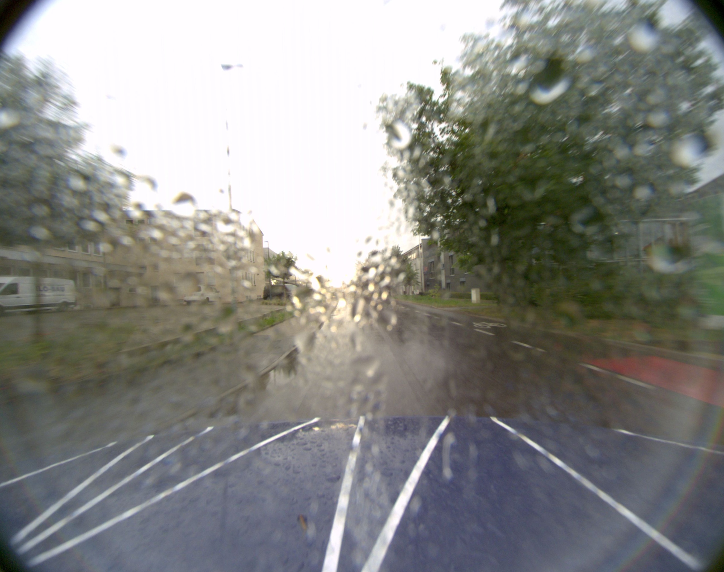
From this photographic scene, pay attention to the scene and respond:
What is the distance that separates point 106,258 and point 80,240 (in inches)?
1212

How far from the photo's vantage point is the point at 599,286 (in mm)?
7682

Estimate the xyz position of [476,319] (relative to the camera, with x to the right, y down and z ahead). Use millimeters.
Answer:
(4927, 1326, 11080)

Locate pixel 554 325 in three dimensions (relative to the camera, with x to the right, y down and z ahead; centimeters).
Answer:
(610, 116, 812)

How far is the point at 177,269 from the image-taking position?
30244 millimetres

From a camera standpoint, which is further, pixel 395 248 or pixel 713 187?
pixel 395 248

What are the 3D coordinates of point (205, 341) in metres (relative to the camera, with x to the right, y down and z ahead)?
(-4.34, 1.47, 7.01)

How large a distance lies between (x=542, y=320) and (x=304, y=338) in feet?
27.6

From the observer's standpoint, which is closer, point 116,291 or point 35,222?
point 35,222

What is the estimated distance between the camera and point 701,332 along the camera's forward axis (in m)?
5.69

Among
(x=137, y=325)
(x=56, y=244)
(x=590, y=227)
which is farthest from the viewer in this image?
(x=137, y=325)

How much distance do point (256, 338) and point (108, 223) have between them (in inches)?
198

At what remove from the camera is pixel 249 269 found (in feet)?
114

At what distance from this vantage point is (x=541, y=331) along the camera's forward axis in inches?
297

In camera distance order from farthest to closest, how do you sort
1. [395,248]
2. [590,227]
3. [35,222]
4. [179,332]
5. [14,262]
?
[395,248] > [14,262] > [179,332] > [590,227] > [35,222]

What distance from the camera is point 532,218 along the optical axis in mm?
10145

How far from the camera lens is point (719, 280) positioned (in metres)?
5.30

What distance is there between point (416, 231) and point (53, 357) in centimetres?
1372

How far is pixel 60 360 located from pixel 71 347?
0.83 feet

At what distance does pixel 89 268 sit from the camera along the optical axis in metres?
25.2

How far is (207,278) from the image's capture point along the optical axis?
3065 cm

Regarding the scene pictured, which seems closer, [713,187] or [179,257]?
[713,187]

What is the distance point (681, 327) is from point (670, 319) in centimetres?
138
